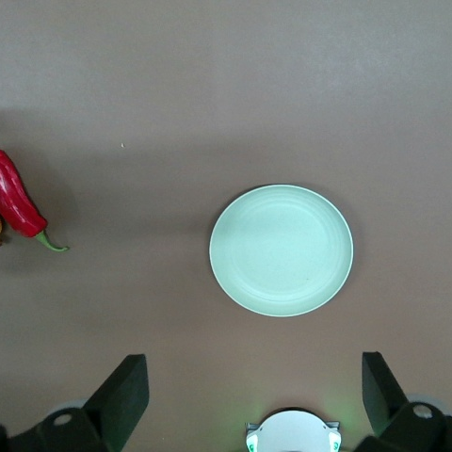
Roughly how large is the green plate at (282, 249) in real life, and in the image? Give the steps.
True size: about 22.7 cm
Opposite edges: (209, 250), (353, 250)
Size in pixels = 353 - 209 = 144 px
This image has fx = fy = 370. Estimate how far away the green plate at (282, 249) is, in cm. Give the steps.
Distance from the camera = focal length * true size / size in pixels = 370 * 22.7 / 144 = 58.3 cm
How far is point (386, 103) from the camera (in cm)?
51.8
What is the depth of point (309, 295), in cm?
60.9
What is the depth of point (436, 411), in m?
0.104
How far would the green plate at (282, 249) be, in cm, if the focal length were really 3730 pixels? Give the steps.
Distance from the camera = focal length * true size / size in pixels = 3730 * 22.7 / 144 = 588.0 cm
